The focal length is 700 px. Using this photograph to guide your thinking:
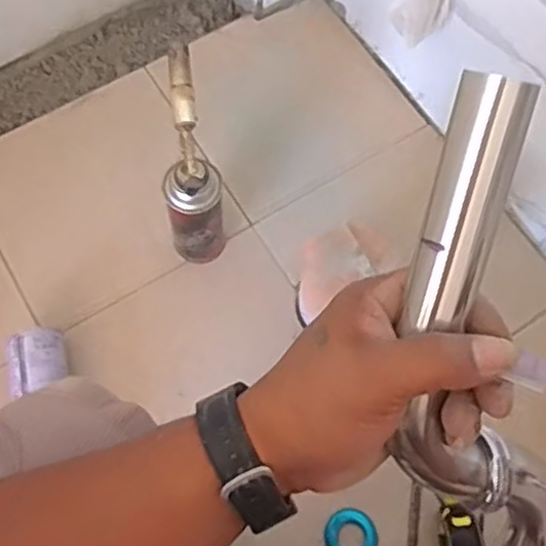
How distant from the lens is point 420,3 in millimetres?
813

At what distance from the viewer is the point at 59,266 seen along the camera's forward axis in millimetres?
905

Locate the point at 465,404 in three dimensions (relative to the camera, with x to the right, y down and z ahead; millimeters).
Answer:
(87, 60, 324)

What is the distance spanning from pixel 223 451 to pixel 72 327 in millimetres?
609

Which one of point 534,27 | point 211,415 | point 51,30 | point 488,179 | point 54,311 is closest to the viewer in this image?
point 488,179

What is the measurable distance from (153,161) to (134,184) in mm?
40

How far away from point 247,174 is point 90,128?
23.4 centimetres

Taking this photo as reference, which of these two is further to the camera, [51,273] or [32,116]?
[32,116]

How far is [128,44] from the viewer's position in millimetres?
1062

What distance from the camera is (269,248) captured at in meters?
0.93

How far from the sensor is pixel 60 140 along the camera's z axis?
0.97m

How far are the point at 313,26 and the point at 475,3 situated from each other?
0.981 ft

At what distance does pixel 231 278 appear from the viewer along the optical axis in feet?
3.00

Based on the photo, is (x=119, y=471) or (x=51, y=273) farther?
(x=51, y=273)

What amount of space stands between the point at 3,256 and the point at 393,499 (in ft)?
1.88

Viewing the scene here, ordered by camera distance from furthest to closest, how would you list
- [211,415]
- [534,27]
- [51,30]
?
1. [51,30]
2. [534,27]
3. [211,415]

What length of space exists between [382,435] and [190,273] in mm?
634

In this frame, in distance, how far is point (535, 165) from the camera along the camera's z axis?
0.86m

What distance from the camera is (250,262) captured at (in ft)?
3.02

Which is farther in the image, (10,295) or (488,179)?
(10,295)

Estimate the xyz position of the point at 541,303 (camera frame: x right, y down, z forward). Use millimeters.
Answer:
(346, 39, 917)

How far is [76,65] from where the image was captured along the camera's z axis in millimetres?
1043

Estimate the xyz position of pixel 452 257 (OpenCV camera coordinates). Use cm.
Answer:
(7.8, -0.7, 30.7)
